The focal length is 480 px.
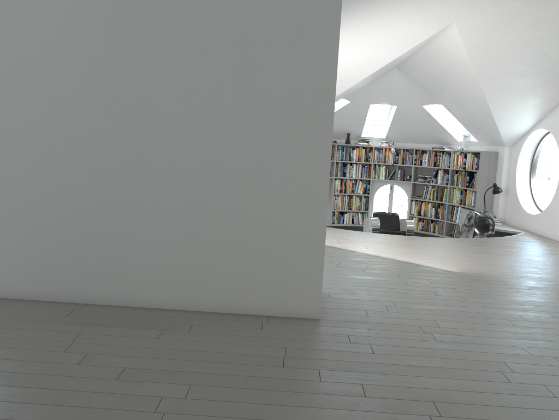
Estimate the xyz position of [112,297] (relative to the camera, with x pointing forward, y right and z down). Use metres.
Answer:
(3.43, -1.19, 0.72)

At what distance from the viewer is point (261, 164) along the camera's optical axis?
10.9 ft

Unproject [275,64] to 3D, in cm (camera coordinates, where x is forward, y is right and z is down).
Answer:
(325, -3, -88)

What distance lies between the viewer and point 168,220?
337 cm

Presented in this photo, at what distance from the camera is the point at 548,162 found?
99.8ft

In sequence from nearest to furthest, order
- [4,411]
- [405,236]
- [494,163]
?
[4,411] < [405,236] < [494,163]

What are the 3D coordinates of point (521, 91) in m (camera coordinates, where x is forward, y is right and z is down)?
(7.42, 3.71, -1.59)

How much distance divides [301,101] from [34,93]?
5.99 feet

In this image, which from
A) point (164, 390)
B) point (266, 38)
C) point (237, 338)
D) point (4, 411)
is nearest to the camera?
point (4, 411)

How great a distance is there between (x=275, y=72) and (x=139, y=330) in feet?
6.18

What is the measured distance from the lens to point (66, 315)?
3189mm

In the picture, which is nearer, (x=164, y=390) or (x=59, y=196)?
(x=164, y=390)

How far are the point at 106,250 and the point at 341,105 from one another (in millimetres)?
7629

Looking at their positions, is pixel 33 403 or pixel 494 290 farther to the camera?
pixel 494 290

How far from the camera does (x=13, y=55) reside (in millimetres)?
3290

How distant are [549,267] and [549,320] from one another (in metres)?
2.18

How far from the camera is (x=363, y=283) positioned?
4426mm

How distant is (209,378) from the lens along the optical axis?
245 cm

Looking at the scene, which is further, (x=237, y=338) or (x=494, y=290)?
(x=494, y=290)

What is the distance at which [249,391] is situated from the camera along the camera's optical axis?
2.35 meters

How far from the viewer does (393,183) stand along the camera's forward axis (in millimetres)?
11781

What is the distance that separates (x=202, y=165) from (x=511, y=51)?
5.13 meters

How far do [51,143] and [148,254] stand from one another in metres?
1.01
